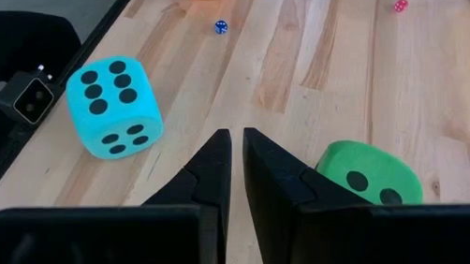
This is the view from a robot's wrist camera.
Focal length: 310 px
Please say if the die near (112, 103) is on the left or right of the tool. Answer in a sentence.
That's left.
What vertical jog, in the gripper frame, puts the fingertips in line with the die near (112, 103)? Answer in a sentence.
The gripper should go 0.054 m down.
